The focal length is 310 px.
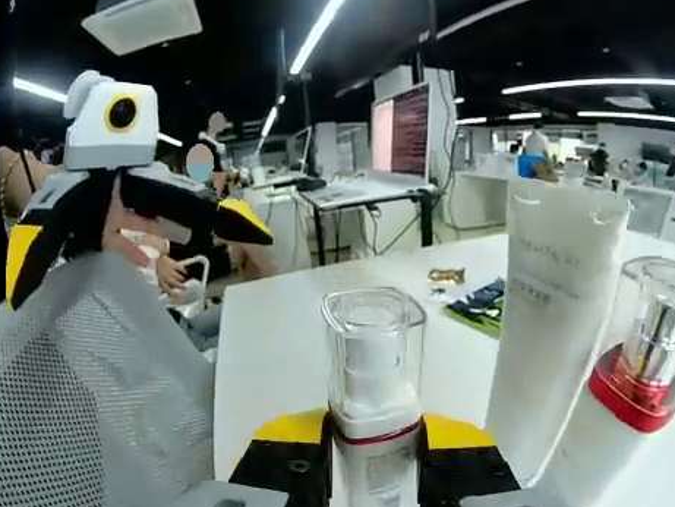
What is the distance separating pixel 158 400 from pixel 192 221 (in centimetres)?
15.5

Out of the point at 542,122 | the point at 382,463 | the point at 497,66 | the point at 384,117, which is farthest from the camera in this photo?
the point at 542,122

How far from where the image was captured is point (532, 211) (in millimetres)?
105

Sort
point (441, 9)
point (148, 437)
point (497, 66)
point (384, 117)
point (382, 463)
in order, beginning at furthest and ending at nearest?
point (497, 66) → point (441, 9) → point (384, 117) → point (148, 437) → point (382, 463)

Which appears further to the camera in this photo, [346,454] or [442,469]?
[346,454]

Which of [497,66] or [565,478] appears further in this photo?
[497,66]

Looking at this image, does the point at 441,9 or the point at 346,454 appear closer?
the point at 346,454

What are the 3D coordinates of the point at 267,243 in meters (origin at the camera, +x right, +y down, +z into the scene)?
(-0.050, -0.007, 0.214)

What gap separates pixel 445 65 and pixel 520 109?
1850 mm

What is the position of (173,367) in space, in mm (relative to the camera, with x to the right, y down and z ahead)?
(-167, 109, 263)

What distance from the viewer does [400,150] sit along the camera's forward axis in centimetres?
75.5

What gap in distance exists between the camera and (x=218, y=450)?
203 mm

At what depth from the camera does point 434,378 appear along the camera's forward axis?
264 mm

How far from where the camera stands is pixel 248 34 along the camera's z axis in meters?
2.960

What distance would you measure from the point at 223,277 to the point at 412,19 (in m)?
1.556

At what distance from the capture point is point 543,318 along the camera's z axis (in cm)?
9.9

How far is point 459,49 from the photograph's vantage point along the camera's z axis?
3534mm

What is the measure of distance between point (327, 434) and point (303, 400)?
0.188 m

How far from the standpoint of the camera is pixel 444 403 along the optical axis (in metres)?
0.230

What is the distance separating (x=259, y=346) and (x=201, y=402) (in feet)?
0.362

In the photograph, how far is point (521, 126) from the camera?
15.782ft

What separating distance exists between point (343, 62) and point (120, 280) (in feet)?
3.041

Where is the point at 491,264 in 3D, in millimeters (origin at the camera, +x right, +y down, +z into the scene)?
(287, 18, 529)
